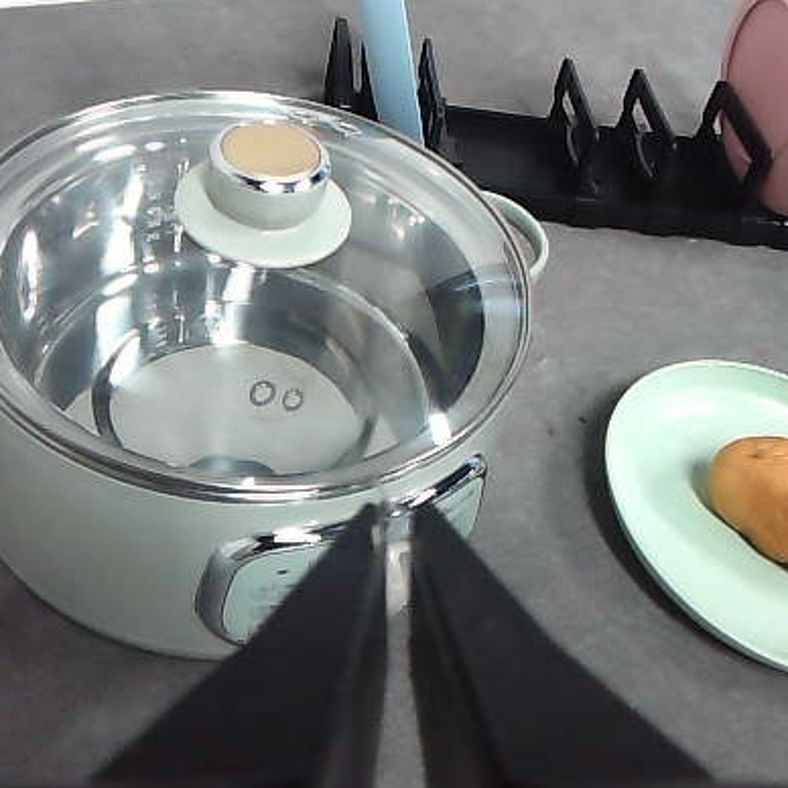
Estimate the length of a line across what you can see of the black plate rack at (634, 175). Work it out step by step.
Physical size ≈ 10.9 cm
Edge pixels: (635, 229), (654, 95)
Size in pixels = √((654 − 635)² + (229 − 95)²) = 135 px
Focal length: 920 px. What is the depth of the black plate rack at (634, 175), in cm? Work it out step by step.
Depth = focal length × physical size ÷ size in pixels = 920 × 10.9 ÷ 135 = 74.3 cm
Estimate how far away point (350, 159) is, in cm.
47.3
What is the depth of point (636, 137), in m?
0.758
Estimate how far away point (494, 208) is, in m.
0.450
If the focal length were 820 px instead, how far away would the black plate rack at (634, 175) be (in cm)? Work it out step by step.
Depth = focal length × physical size ÷ size in pixels = 820 × 10.9 ÷ 135 = 66.2 cm
